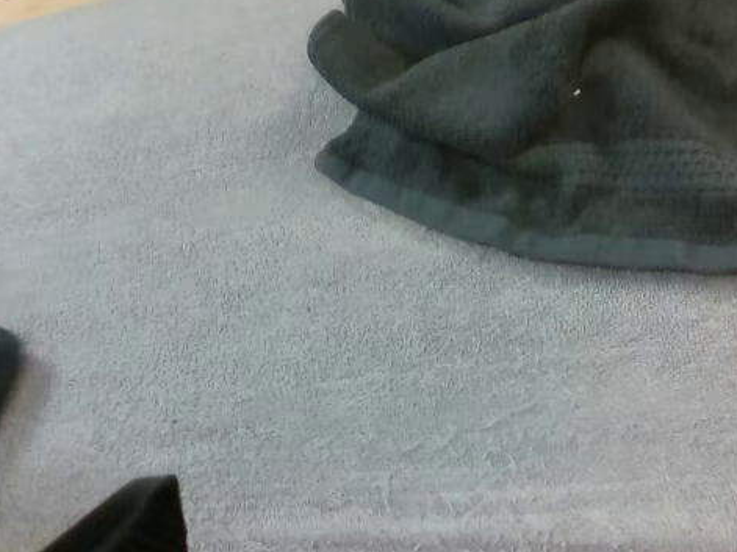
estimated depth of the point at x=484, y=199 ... 49 centimeters.
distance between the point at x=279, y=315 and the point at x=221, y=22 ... 26 centimeters.
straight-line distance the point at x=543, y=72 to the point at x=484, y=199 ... 7 centimeters.
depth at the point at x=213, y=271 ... 55 centimeters.
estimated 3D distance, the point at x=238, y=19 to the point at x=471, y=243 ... 28 centimeters.
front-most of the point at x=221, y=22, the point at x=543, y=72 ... The point at x=543, y=72.
